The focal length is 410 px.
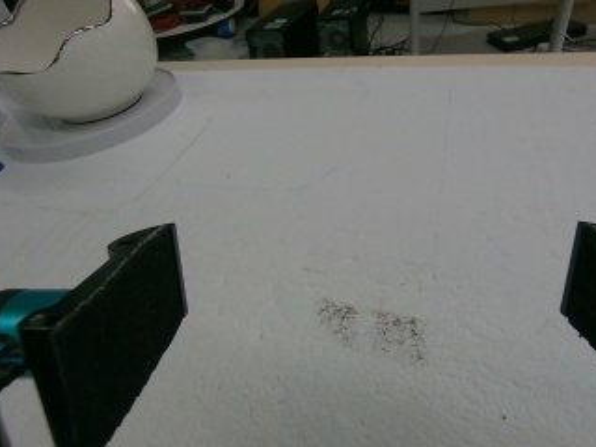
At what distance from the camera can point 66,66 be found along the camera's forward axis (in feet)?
1.039

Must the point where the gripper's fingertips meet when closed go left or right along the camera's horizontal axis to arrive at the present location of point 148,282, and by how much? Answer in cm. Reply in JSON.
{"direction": "left", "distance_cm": 4.6}

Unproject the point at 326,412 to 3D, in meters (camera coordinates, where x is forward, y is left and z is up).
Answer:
(0.159, -0.012, -0.075)

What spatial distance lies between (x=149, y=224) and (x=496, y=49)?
2.176 meters

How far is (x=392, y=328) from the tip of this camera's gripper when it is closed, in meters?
0.085

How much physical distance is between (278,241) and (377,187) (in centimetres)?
7.4

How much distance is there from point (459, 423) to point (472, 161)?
172mm

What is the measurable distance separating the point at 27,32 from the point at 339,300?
38.6 cm

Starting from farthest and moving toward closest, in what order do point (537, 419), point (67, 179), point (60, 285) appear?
point (67, 179)
point (60, 285)
point (537, 419)

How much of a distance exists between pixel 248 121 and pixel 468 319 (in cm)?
25.0

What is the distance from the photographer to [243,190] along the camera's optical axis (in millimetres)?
279

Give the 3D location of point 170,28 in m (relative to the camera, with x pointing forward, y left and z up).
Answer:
(2.598, 0.795, 1.223)

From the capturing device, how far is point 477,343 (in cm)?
16.8

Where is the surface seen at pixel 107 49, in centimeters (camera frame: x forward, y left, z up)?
(32.6, 14.8, 13.6)

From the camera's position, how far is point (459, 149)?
0.271 metres

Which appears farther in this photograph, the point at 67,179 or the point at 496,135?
the point at 67,179

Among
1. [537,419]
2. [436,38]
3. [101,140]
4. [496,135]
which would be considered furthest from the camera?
[436,38]

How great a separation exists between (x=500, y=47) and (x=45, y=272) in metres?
2.226

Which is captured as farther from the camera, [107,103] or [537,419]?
[107,103]

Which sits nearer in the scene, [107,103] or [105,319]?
[105,319]

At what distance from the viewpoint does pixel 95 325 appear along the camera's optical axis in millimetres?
65

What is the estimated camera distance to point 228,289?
215mm

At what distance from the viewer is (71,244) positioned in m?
0.267

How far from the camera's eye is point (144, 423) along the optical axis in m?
0.170

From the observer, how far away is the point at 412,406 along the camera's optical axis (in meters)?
0.154

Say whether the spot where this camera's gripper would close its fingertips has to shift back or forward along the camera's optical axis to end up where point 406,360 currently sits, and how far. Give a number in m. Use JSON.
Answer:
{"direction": "forward", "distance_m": 0.057}

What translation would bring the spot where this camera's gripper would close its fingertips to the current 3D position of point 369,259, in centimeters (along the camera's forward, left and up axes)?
(10.1, -2.1, -1.3)
